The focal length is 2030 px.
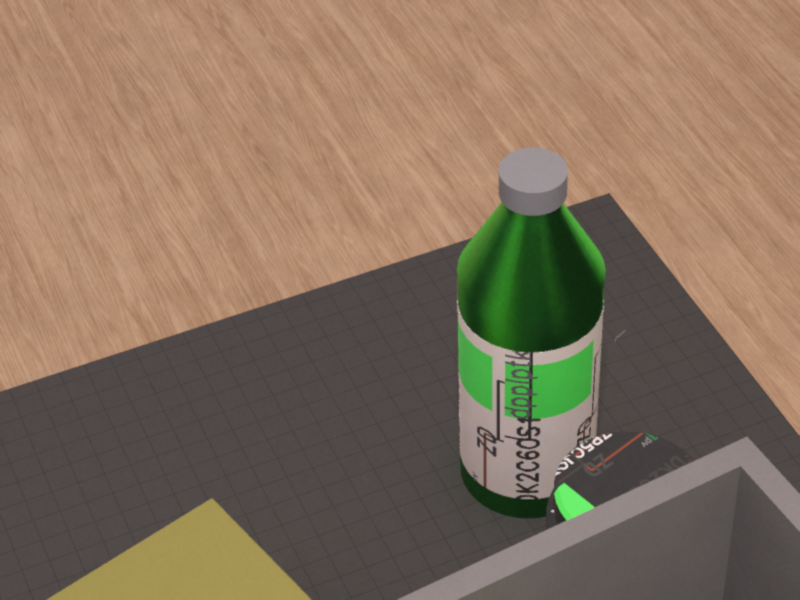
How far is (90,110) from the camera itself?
8.774 ft

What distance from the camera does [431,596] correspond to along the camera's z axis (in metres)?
0.689

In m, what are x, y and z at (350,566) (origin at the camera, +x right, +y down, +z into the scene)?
(-0.024, 0.128, 0.975)

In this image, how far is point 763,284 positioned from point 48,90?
0.985 metres

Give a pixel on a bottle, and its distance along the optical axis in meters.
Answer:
(527,338), 0.904 meters

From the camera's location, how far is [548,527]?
2.879 feet

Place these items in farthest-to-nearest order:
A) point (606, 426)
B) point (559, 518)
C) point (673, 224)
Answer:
point (673, 224) > point (606, 426) > point (559, 518)

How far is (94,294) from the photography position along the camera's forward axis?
242.7 centimetres

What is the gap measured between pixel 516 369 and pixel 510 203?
0.085 meters

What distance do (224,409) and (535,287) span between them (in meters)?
0.227

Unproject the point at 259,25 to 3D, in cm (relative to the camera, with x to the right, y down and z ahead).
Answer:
(-19.4, -37.8, 279.5)

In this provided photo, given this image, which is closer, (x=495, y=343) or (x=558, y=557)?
(x=558, y=557)

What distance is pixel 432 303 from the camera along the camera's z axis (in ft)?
3.612

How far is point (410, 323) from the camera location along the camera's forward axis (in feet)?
3.578

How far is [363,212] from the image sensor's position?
2516mm

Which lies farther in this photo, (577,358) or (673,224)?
(673,224)

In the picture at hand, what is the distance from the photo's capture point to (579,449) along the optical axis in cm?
88.2

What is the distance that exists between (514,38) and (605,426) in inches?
69.84
